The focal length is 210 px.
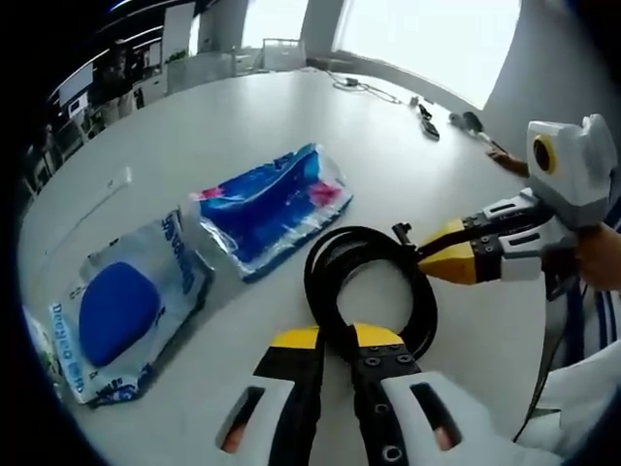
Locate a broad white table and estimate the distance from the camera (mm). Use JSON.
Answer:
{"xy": [243, 126], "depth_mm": 286}

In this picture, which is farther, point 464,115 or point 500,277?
point 464,115

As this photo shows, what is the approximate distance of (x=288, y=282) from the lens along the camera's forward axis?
0.484ft

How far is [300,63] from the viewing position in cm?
134.1

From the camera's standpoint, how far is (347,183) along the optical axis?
0.23 meters

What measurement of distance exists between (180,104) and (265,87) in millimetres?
261

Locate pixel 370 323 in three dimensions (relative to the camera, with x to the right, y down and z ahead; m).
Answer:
(0.028, 0.061, 0.139)

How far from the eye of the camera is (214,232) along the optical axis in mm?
123

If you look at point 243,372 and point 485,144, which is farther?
point 485,144

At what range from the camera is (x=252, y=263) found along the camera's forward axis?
14.3 centimetres

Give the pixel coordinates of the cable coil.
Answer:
(369, 282)

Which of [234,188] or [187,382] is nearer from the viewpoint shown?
[187,382]

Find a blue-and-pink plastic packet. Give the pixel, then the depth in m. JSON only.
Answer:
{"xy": [272, 206], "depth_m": 0.169}

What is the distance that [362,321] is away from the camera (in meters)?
0.14

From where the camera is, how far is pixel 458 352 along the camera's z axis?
0.431 feet

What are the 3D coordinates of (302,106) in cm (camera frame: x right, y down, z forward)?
(-6.4, -29.5, 38.5)

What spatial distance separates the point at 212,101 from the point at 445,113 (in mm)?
1134

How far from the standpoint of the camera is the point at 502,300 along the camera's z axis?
0.17 meters

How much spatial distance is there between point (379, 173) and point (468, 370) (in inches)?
9.86

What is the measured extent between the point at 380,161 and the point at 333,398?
0.29m
